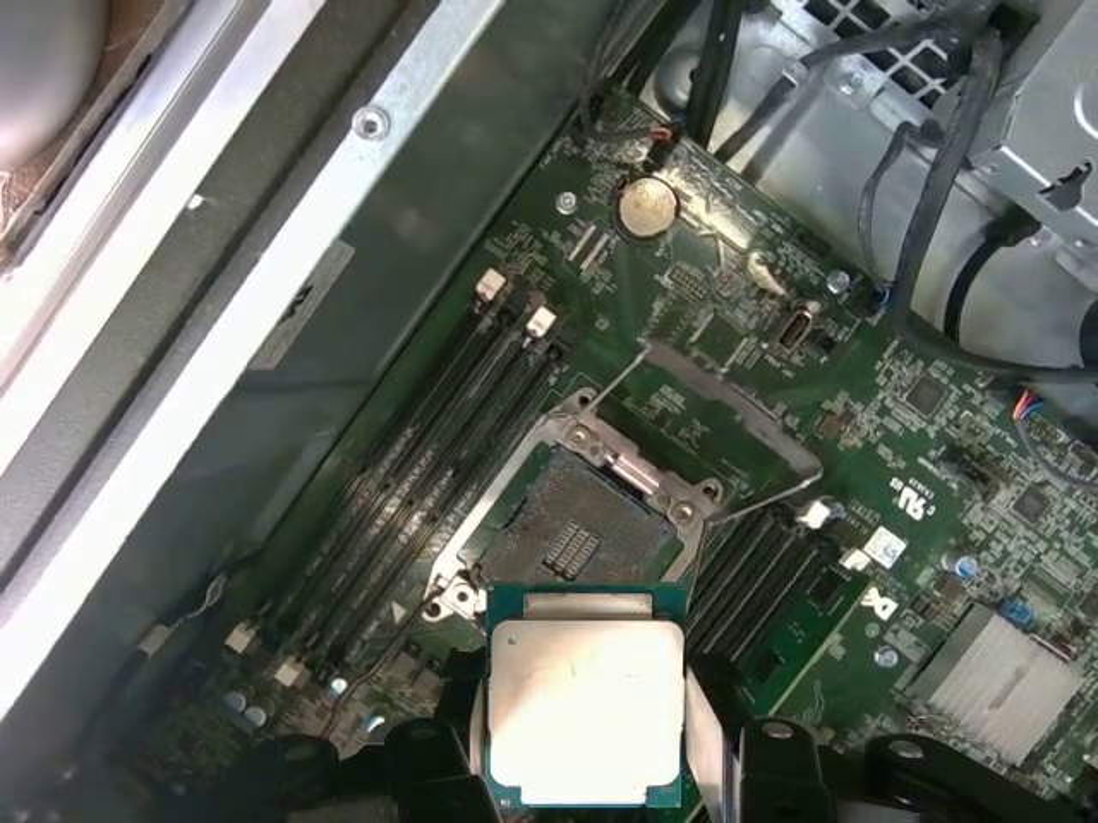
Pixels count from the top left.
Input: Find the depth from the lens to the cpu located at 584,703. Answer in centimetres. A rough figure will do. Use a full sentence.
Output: Relative to the camera, the cpu located at 584,703 sits at a depth of 14 cm.
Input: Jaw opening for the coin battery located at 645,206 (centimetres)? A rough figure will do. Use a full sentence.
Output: Measured across, the coin battery located at 645,206 comes to 2 cm.
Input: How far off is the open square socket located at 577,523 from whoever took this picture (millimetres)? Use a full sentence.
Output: Along the camera's viewing axis, the open square socket located at 577,523 is 246 mm out.
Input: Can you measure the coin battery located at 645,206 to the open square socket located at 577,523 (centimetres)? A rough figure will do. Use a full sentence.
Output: The Euclidean distance from the coin battery located at 645,206 to the open square socket located at 577,523 measures 11 cm.
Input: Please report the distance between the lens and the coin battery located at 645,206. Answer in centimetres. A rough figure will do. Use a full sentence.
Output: The camera sees the coin battery located at 645,206 at a depth of 24 cm.
